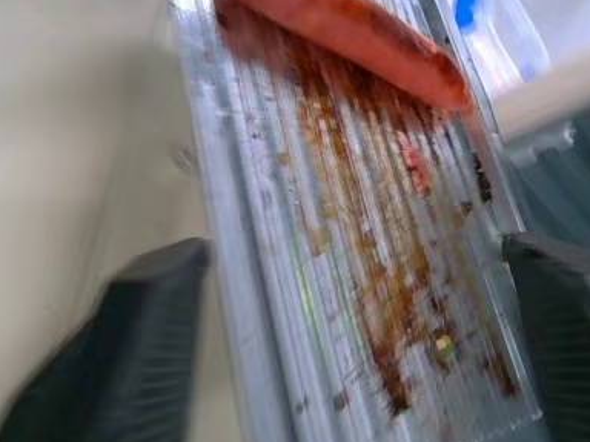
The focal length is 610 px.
**Question:** Please report the distance between the lens and pixel (202, 137). (in centimeters)
**Answer:** roughly 13.0 cm

**Question:** How far from the camera would you say pixel (289, 48) is in centimeters?
**Answer:** roughly 17.1 cm

**Question:** Looking at this photo, is pixel (573, 303) or pixel (119, 143) farther from where the picture was taken?
**Answer:** pixel (119, 143)

**Question:** Pixel (332, 278) is how far from the camera in centimeters?
**Answer:** roughly 14.0 cm

**Question:** Relative to pixel (536, 316), how far back does pixel (404, 148) sit in centimeters?
**Answer:** roughly 10.8 cm

**Question:** Straight-line distance, pixel (404, 148) to pixel (119, 143) in centimeters?
**Answer:** roughly 10.1 cm

